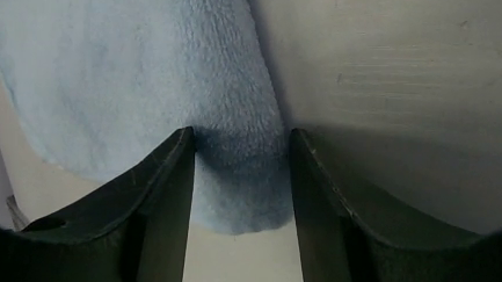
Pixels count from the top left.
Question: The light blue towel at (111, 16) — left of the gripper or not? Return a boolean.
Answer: true

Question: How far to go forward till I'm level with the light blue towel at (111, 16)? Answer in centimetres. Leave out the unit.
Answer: 7.2

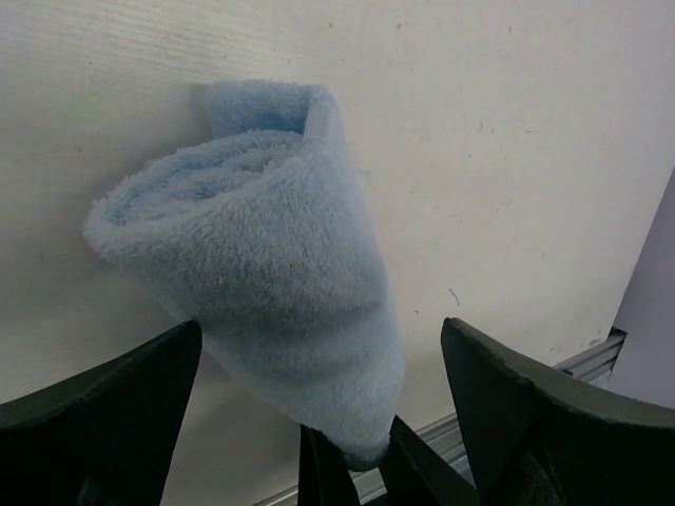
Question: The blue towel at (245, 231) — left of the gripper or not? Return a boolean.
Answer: true

